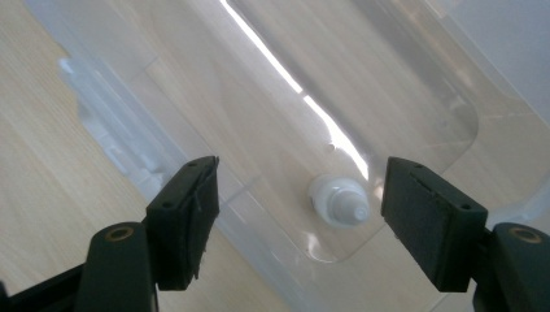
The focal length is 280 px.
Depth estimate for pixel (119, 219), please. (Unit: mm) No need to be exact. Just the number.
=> 216
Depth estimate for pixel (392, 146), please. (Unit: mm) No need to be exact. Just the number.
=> 219
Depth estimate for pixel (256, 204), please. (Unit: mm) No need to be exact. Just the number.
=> 217
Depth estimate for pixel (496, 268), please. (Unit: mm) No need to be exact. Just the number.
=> 61
